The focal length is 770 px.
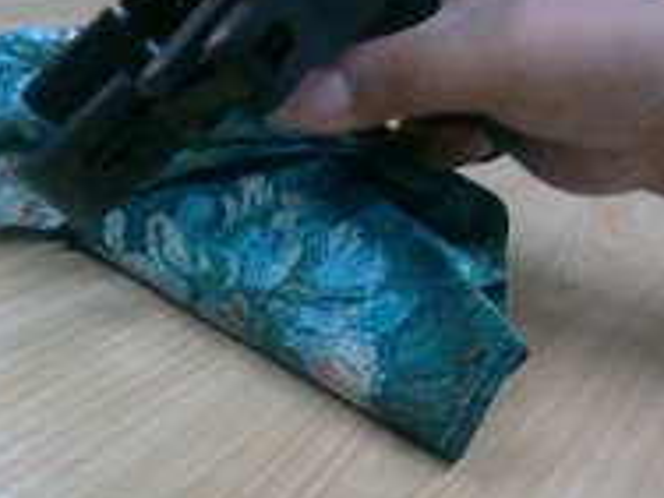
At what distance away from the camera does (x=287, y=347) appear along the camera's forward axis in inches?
8.06

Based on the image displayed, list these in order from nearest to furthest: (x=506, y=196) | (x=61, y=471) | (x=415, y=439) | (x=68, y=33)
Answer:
1. (x=61, y=471)
2. (x=415, y=439)
3. (x=68, y=33)
4. (x=506, y=196)

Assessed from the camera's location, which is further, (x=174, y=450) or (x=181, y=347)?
(x=181, y=347)

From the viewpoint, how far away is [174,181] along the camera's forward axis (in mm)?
235

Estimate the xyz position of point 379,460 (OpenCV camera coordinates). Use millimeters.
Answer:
(11, 52, 188)

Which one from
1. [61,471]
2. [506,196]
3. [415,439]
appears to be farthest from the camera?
[506,196]

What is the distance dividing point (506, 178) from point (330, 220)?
18.9 cm

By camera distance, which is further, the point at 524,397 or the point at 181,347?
the point at 524,397

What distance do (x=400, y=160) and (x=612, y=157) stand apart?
0.062m

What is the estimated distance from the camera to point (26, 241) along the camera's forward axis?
23.4 cm

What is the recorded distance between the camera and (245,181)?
23.4cm

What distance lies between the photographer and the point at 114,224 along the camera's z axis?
0.229 metres

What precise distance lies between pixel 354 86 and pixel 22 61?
0.454ft

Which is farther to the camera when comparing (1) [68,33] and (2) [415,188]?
(1) [68,33]

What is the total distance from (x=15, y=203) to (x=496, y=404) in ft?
0.496

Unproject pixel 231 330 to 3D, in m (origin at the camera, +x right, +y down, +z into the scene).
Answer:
(-0.029, 0.023, 0.216)

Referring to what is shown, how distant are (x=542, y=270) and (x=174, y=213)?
15.2 centimetres

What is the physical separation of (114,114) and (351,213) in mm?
73

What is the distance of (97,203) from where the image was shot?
195 mm

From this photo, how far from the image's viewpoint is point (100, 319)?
0.686 ft

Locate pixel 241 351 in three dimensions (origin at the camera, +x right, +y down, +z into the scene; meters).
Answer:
(-0.026, 0.029, 0.213)

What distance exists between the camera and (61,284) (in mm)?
219

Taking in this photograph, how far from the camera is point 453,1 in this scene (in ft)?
0.662
